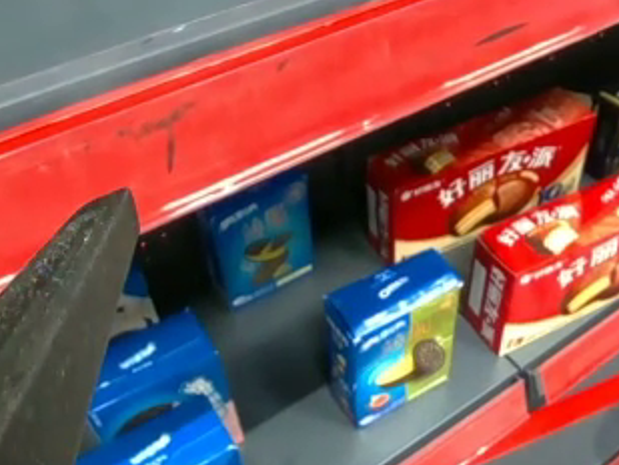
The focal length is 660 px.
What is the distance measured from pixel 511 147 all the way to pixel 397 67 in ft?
1.352

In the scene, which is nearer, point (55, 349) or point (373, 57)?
point (55, 349)

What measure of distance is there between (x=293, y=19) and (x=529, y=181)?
495 mm

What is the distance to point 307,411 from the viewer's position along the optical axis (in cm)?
55.6

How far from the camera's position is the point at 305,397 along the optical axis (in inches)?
22.32

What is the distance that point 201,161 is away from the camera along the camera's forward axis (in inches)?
8.27

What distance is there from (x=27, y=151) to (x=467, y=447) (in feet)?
1.528

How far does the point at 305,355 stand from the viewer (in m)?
0.595

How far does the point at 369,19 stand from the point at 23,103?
0.114 meters

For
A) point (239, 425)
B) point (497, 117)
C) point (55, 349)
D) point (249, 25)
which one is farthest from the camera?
point (497, 117)

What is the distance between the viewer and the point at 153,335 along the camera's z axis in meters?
0.465

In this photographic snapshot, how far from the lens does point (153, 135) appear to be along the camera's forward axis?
0.202 meters

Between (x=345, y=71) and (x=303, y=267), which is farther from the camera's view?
(x=303, y=267)

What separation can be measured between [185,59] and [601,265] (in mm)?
464

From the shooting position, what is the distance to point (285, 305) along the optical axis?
0.628 metres

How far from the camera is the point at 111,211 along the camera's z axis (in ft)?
0.386

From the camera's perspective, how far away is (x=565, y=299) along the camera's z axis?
565 millimetres

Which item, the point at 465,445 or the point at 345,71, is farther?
the point at 465,445

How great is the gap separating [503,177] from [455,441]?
254 millimetres

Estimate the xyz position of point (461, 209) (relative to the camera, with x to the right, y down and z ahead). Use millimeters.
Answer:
(145, -21, 636)

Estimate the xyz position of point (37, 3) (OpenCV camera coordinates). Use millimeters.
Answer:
(-92, -77, 227)

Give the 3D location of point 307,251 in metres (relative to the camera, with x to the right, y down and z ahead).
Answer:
(-0.004, 0.019, 0.635)

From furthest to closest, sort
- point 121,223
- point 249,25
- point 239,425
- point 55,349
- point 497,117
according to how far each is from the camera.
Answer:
point 497,117
point 239,425
point 249,25
point 121,223
point 55,349
